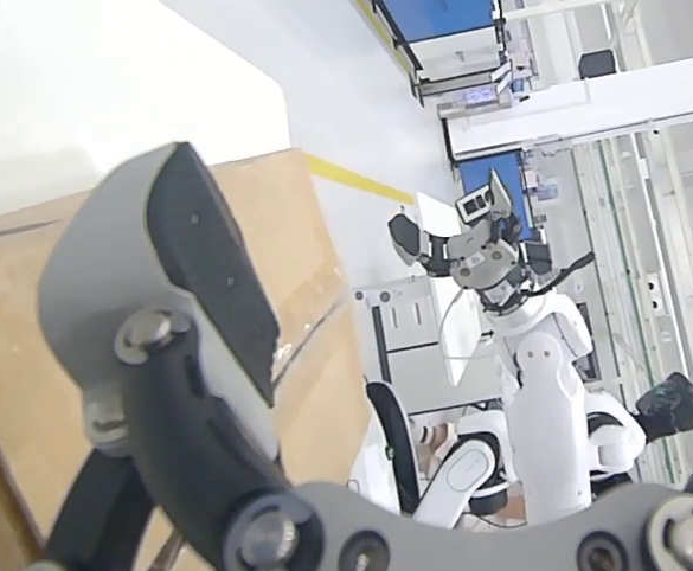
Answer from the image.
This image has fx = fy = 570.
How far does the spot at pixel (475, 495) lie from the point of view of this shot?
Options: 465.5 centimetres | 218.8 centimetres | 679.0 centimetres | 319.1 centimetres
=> 218.8 centimetres
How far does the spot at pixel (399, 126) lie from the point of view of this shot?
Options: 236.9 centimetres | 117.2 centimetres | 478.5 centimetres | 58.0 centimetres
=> 478.5 centimetres
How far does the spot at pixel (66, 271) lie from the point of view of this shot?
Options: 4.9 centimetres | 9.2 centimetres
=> 9.2 centimetres
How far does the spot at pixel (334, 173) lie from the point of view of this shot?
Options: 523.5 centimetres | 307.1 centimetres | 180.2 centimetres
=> 307.1 centimetres
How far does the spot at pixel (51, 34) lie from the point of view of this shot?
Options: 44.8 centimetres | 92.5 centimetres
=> 44.8 centimetres
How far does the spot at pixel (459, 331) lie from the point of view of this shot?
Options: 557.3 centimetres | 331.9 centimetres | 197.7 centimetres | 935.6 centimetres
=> 197.7 centimetres
